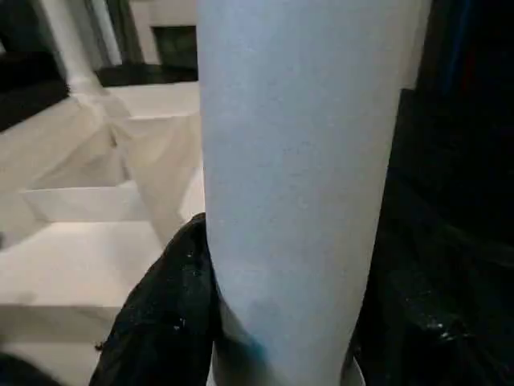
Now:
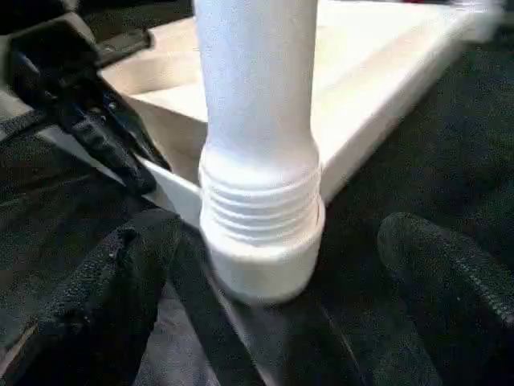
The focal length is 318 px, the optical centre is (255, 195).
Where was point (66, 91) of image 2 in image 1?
out of view
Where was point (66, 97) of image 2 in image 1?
out of view
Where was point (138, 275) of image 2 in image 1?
on the gripper
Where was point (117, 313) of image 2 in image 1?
on the gripper
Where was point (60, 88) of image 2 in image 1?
out of view
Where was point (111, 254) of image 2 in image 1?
on the gripper
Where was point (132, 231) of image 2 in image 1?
on the gripper
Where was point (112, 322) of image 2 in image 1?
on the gripper
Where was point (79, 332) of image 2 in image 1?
on the gripper
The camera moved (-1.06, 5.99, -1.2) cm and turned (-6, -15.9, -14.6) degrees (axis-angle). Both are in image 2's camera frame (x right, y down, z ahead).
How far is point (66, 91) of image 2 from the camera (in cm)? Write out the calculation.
In image 1: out of view, so can't triangulate
Depth ≈ 19.8 cm
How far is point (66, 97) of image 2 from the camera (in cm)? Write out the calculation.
In image 1: out of view, so can't triangulate
Depth ≈ 19.8 cm
